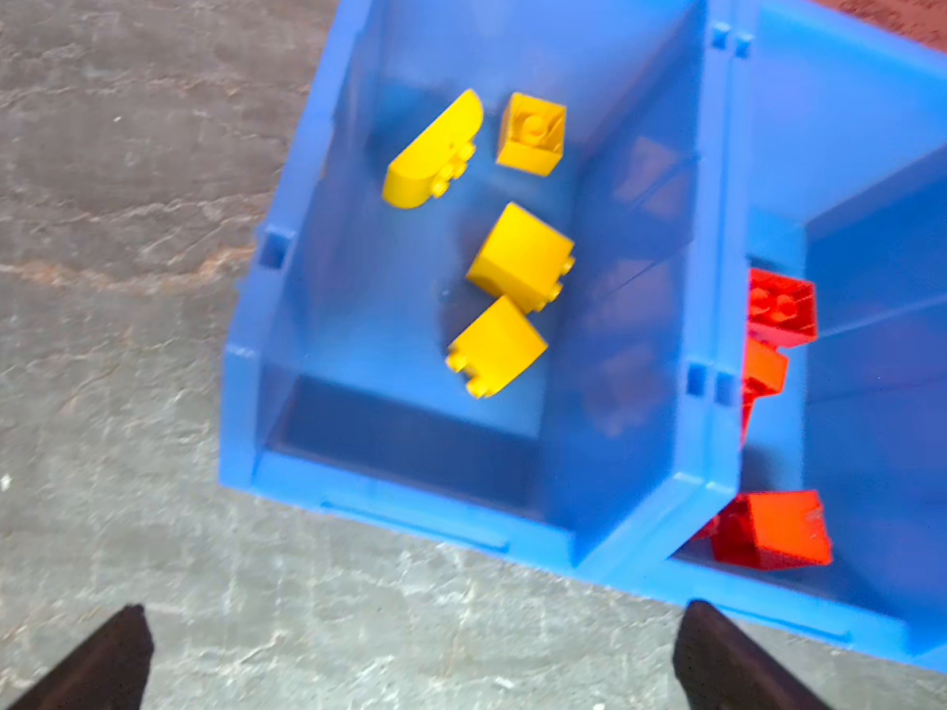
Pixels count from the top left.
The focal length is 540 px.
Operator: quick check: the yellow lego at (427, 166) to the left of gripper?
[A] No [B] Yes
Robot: [A] No
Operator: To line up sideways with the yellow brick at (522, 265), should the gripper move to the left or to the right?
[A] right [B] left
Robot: [A] right
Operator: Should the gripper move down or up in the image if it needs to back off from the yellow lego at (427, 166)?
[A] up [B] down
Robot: [B] down
